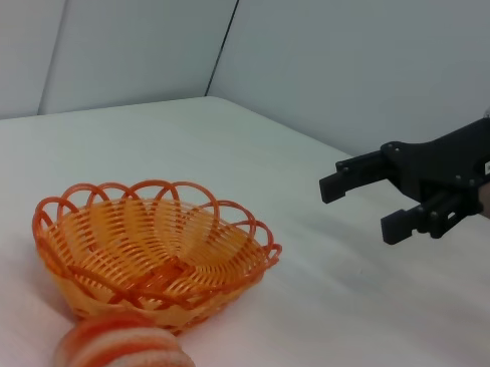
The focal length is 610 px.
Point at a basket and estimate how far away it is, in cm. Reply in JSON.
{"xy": [155, 255], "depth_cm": 40.9}
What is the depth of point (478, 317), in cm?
50.2
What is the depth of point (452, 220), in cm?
40.9
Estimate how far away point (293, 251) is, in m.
0.506
